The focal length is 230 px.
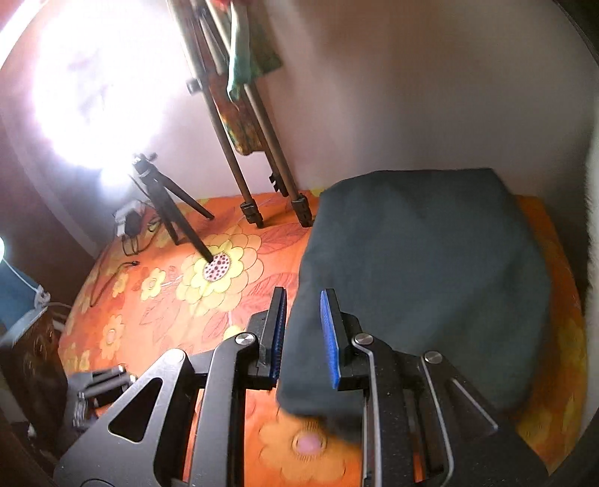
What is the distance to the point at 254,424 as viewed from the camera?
17.9 cm

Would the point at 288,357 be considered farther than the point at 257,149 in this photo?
No

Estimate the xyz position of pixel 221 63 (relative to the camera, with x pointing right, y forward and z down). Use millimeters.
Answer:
(-95, 208, -206)

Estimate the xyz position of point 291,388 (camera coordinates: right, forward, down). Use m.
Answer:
(-0.007, 0.155, 0.120)

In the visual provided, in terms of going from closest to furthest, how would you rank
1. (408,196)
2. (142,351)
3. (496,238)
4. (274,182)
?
(496,238)
(408,196)
(142,351)
(274,182)

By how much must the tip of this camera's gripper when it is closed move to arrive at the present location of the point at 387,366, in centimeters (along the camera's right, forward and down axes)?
(2.7, -6.6, 0.6)

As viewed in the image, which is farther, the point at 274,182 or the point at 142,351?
the point at 274,182

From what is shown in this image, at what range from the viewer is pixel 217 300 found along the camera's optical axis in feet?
1.000

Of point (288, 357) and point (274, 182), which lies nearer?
point (288, 357)

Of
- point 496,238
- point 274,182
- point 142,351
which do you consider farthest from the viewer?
point 274,182

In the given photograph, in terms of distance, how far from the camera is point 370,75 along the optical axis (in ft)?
0.782

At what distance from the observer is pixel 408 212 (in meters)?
0.213

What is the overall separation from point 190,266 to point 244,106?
0.903 feet

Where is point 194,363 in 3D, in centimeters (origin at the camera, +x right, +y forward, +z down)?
(-3.9, 6.9, 4.7)

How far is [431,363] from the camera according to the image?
0.061 metres

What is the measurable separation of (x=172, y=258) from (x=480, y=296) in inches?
18.58

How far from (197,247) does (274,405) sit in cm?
26.3

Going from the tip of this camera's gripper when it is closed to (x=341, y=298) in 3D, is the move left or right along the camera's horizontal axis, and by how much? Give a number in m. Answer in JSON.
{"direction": "right", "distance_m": 0.034}

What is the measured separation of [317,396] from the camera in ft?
0.471

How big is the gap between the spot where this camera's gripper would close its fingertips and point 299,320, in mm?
72

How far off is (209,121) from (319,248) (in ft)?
1.001

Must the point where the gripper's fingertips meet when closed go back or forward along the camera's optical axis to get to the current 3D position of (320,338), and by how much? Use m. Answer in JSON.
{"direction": "forward", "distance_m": 0.043}

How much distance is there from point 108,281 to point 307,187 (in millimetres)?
553

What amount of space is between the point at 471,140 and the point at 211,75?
0.361 metres

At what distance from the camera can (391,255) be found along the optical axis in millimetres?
195

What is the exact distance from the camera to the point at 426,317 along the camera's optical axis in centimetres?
14.6

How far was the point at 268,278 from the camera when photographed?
309mm
